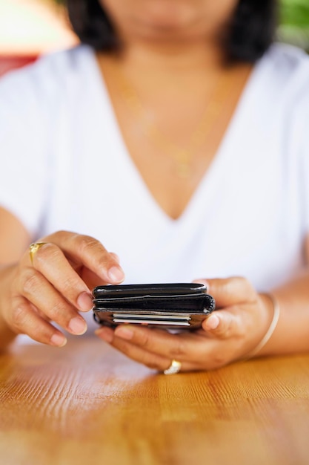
| the black leather wallet case at (153, 305) camera distance | 82cm |
| sensor-to-spot at pixel (24, 286) distance | 91cm |
| distance the spot at pixel (170, 313) to the spot at pixel (78, 246) | 12cm |
| the spot at pixel (170, 313) camera range | 83cm |
